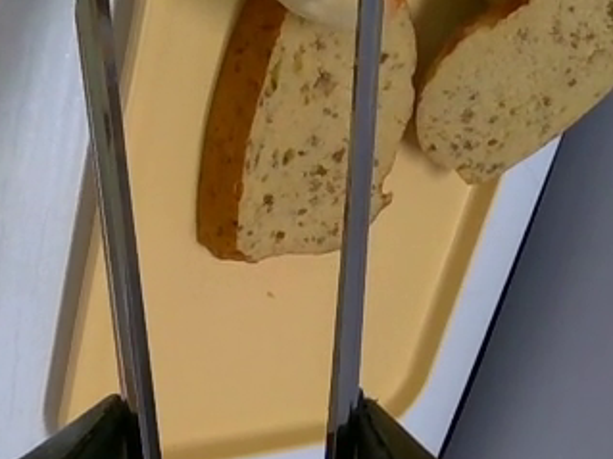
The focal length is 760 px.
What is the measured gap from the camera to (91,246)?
10.42 inches

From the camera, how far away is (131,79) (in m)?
0.252

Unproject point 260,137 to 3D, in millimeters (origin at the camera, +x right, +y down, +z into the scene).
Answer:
(-16, -32, 271)

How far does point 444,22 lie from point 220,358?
0.178 m

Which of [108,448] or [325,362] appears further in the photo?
[325,362]

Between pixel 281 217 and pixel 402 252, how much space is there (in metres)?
0.110

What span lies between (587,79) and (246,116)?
0.157 meters

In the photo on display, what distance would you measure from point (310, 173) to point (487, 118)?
9.1 centimetres

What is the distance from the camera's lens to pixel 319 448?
0.402 m

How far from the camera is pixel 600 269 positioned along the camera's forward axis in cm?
45.6

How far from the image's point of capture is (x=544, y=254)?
0.485 metres

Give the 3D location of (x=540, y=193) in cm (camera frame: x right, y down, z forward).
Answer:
(14.6, -2.2, 48.4)

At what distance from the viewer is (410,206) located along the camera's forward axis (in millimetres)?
375

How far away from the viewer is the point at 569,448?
0.453 metres

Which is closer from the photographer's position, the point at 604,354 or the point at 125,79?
the point at 125,79

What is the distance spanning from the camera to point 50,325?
268 mm

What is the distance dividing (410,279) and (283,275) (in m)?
0.089

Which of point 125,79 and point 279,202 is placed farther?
point 279,202

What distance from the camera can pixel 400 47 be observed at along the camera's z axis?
0.300 m

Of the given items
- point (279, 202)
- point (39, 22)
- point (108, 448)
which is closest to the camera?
point (108, 448)

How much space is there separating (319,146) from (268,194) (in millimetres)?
28

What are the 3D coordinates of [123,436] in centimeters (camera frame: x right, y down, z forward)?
(-3.3, 3.7, 13.0)

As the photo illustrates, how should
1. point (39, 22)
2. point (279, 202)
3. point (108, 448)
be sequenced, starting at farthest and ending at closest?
1. point (279, 202)
2. point (39, 22)
3. point (108, 448)
